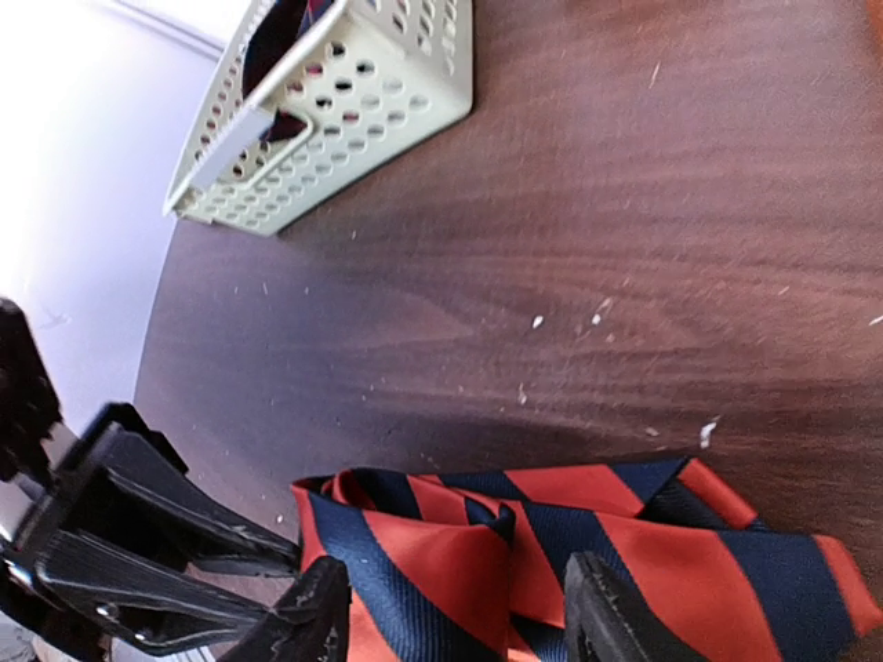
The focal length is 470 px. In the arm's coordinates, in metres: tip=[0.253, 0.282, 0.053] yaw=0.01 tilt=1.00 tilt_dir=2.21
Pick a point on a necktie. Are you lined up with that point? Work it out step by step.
Necktie: pixel (455, 557)
Where the gripper would land if lowered straight down: (543, 557)
Offset right in the picture: about -0.009 m
Offset up in the picture: about 0.003 m
Picture right, in the arm's axes = (cos(yaw), sin(yaw)) = (cos(0.01), sin(0.01)) = (1.000, 0.010)
Picture up, in the arm's axes = (-sin(yaw), cos(yaw)) = (-0.010, 1.000)
Move = offset right * picture right + offset up * picture up = -0.009 * (1.000, 0.010) + 0.003 * (-0.010, 1.000) = (-0.009, 0.003) m
Goal = tip + move = (0.253, 0.282) + (-0.009, 0.003) = (0.244, 0.285) m
Distance to move = sqrt((-0.009)^2 + 0.003^2) = 0.009 m
Lined up (within 0.02 m)? 0.009 < 0.02, so yes
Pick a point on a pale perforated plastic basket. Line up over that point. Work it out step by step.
Pale perforated plastic basket: pixel (375, 79)
Where the gripper would land if lowered straight down: (543, 557)
Offset right in the picture: about -0.038 m
Offset up in the picture: about 0.178 m
Picture right, in the arm's axes = (cos(yaw), sin(yaw)) = (cos(0.01), sin(0.01)) = (1.000, 0.010)
Picture up, in the arm's axes = (-sin(yaw), cos(yaw)) = (-0.010, 1.000)
Move = offset right * picture right + offset up * picture up = -0.038 * (1.000, 0.010) + 0.178 * (-0.010, 1.000) = (-0.040, 0.178) m
Goal = tip + move = (0.253, 0.282) + (-0.040, 0.178) = (0.213, 0.460) m
Distance to move = sqrt((-0.040)^2 + 0.178^2) = 0.182 m
Lined up before moving (within 0.02 m)? 0.182 >= 0.02, so no
